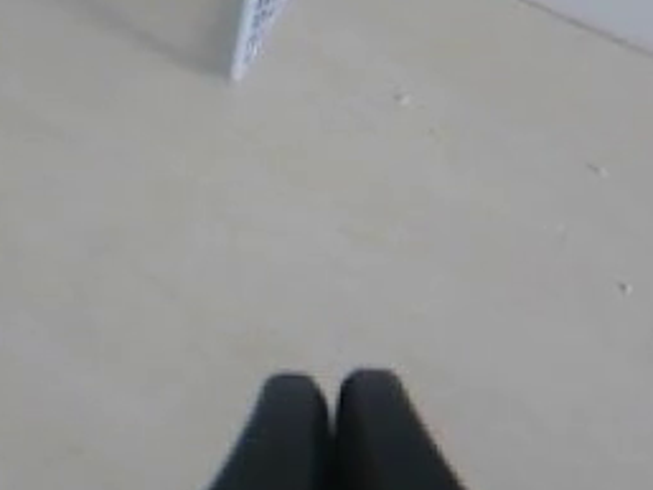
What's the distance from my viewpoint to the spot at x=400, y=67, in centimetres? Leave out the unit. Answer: 54.6
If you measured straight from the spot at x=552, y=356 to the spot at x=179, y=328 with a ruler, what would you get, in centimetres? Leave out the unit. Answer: 14.0
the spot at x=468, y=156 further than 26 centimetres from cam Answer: Yes.
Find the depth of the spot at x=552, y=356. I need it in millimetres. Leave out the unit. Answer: 475
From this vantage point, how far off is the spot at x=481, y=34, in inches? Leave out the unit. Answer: 22.3
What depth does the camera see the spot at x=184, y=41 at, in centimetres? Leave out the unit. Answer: 53.2
